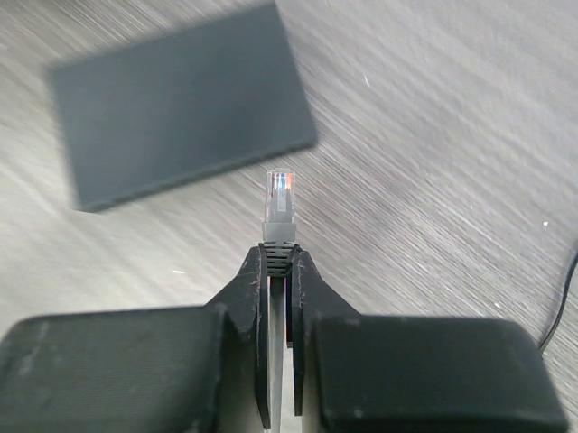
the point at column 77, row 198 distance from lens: 0.218 m
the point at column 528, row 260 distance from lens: 0.231 m
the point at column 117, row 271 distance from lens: 0.237 m
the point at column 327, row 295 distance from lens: 0.093 m
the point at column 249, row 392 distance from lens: 0.069 m
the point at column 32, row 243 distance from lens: 0.241 m
